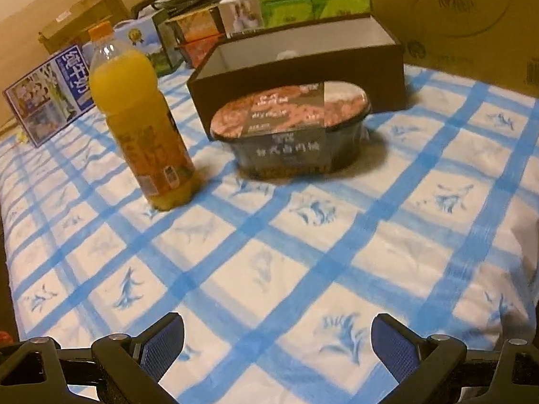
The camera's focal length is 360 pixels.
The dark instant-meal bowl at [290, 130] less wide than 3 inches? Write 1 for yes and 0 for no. 0
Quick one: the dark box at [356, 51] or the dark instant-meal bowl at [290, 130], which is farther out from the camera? the dark box
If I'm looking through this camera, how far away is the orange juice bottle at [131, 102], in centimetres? about 39.6 centimetres
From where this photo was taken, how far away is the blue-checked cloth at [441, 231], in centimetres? about 35.1 centimetres
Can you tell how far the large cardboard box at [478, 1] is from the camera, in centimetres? about 44.1 centimetres
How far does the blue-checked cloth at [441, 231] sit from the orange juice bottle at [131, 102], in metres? about 0.391 metres
